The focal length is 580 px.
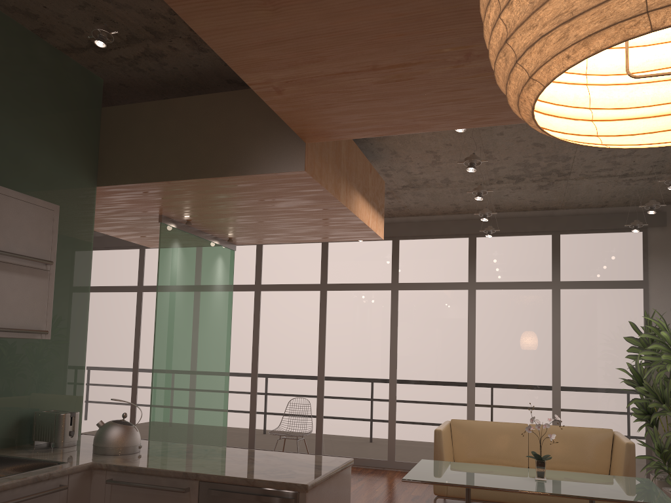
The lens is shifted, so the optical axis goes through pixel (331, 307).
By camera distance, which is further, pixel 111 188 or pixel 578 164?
pixel 578 164

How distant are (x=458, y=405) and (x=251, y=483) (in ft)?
16.9

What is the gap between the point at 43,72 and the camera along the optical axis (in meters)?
3.60

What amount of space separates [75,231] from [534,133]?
3.68 metres

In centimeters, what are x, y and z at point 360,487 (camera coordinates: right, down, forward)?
(33, 205, 657)

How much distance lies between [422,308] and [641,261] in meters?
2.67

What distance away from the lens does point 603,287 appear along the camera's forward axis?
7021mm

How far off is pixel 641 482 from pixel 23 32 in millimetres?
5365

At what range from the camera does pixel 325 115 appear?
3156mm

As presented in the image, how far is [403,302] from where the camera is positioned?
306 inches

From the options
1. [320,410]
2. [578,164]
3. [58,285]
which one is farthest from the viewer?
[320,410]

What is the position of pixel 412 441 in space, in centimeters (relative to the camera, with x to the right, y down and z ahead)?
(106, 175, 758)

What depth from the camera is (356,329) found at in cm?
796

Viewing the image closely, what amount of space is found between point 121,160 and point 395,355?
15.4ft

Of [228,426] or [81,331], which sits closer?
[81,331]

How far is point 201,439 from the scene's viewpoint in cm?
546

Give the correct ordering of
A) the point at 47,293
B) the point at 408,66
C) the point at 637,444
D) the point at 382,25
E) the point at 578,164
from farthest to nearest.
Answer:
the point at 637,444
the point at 578,164
the point at 47,293
the point at 408,66
the point at 382,25

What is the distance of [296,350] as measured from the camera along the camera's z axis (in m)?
8.21

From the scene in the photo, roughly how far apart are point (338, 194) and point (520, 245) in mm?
3941

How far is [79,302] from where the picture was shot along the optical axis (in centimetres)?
390

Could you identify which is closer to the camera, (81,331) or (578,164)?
(81,331)

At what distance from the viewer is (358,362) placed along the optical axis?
790 cm

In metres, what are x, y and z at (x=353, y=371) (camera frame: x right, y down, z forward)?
(0.30, 0.87, 7.92)
